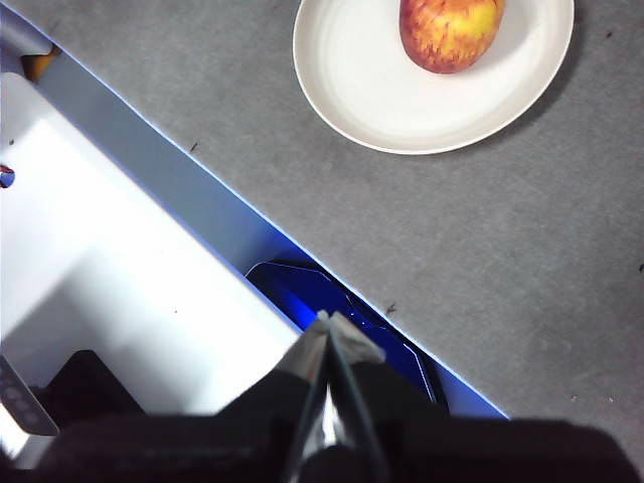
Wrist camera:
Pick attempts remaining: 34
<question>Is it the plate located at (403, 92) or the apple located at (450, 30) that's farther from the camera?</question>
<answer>plate</answer>
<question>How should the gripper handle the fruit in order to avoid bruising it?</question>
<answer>Grasp it gently around its sides.</answer>
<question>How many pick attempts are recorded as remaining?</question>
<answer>34 pick attempts</answer>
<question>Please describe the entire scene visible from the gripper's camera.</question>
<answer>A red and yellow apple rests on a round, off-white plate, which sits on a grey surface. A blue-edged container with a white interior lies to the left, holding a shiny blue object and some dark items. The dark, blurred fingers of the gripper appear at the bottom of the view.</answer>
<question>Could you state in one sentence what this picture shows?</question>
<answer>The picture shows a gripper above a grey surface, with an apple on a pale plate and a blue-edged container with a white interior beside it.</answer>
